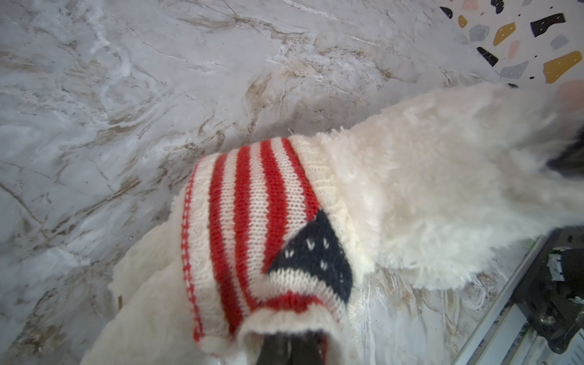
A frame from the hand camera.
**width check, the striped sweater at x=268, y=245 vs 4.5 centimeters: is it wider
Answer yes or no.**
Yes

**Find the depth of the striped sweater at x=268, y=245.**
Roughly 87 millimeters

